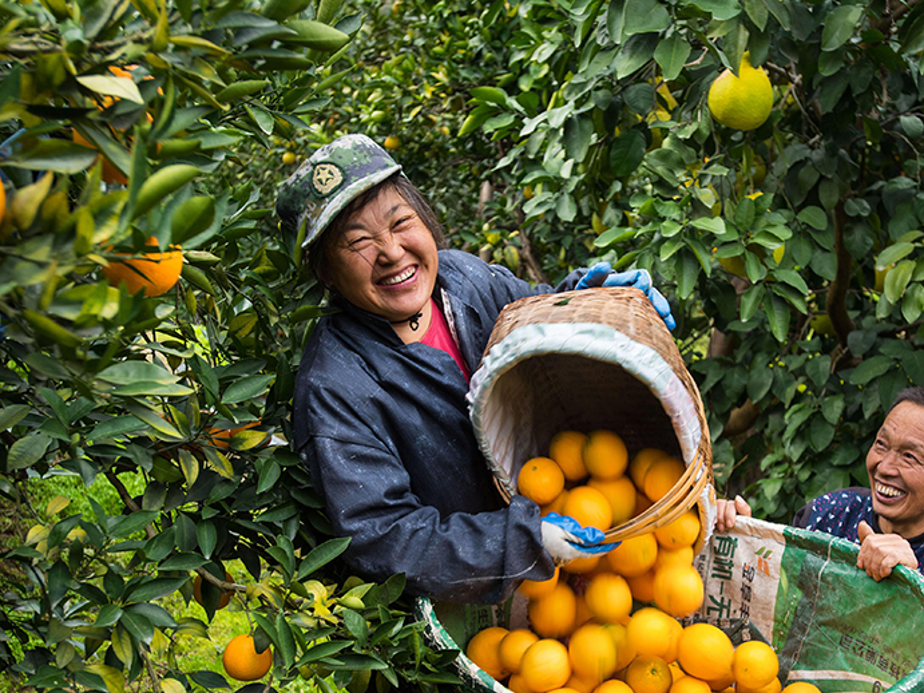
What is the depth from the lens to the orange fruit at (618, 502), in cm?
159.1
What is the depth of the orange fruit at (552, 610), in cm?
152.9
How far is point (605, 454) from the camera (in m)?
1.604
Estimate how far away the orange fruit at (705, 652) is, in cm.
149.2
